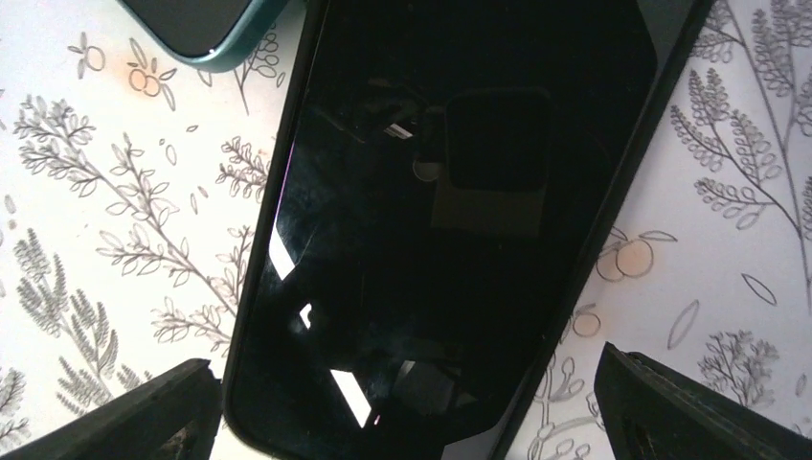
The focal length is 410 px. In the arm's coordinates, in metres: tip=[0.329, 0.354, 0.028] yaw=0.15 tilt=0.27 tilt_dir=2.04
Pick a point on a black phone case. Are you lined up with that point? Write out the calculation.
Black phone case: pixel (672, 61)
Where the gripper would land: (421, 351)
Offset right in the image ~ 0.056 m
Offset up in the image ~ 0.069 m
Image right, in the arm's axes = (cos(yaw), sin(yaw)) = (cos(0.15), sin(0.15)) = (0.989, 0.149)
Image up, in the arm's axes = (-sin(yaw), cos(yaw)) = (-0.149, 0.989)
Move = offset right * image right + offset up * image up = 0.056 * (0.989, 0.149) + 0.069 * (-0.149, 0.989) = (0.045, 0.077) m
New position = tip + move = (0.329, 0.354) + (0.045, 0.077) = (0.374, 0.431) m
Length of the move = sqrt(0.045**2 + 0.077**2) = 0.089 m
Lined up (within 0.02 m)? 0.089 >= 0.02, so no
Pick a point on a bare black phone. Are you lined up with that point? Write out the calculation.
Bare black phone: pixel (472, 114)
Where the gripper would land: (421, 351)
Offset right in the image ~ 0.013 m
Offset up in the image ~ 0.060 m
Image right, in the arm's axes = (cos(yaw), sin(yaw)) = (cos(0.15), sin(0.15)) = (0.989, 0.149)
Image up, in the arm's axes = (-sin(yaw), cos(yaw)) = (-0.149, 0.989)
Move = offset right * image right + offset up * image up = 0.013 * (0.989, 0.149) + 0.060 * (-0.149, 0.989) = (0.004, 0.061) m
New position = tip + move = (0.329, 0.354) + (0.004, 0.061) = (0.333, 0.415) m
Length of the move = sqrt(0.004**2 + 0.061**2) = 0.061 m
Lined up (within 0.02 m)? 0.061 >= 0.02, so no
